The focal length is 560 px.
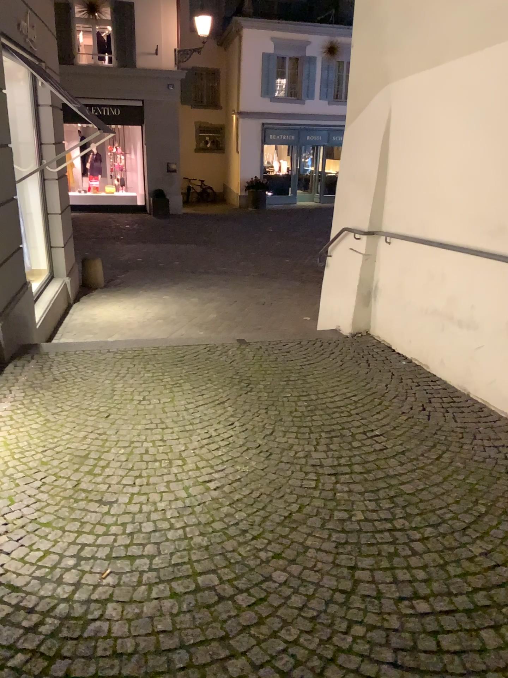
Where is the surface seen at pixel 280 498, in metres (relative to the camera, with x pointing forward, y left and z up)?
(2.33, -0.11, -0.69)

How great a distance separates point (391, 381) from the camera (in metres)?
3.66

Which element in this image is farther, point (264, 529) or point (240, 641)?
point (264, 529)

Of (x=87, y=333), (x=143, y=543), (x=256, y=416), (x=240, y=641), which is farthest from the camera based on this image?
(x=87, y=333)

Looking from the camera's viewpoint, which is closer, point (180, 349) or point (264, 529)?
point (264, 529)

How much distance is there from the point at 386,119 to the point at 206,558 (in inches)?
142

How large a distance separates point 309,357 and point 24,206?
267 centimetres

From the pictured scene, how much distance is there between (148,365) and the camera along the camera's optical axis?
3943mm

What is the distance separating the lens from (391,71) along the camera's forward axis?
4195 millimetres

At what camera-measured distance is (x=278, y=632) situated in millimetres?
1621

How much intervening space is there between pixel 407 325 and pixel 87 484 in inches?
103

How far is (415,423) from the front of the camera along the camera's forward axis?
9.96ft

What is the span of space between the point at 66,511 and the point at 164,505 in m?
0.37

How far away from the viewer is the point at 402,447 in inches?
109

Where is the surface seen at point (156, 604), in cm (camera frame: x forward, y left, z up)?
(171, 30, -83)

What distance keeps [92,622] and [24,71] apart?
174 inches

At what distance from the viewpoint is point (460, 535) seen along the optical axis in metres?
2.09

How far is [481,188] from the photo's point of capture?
317 cm

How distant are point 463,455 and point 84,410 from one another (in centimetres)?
202

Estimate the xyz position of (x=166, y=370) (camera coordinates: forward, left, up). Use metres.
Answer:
(3.85, 0.59, -0.27)

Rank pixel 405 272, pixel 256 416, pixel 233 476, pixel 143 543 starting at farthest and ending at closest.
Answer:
pixel 405 272, pixel 256 416, pixel 233 476, pixel 143 543

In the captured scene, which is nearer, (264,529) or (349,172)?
(264,529)

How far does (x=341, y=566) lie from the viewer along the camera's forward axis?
190 cm
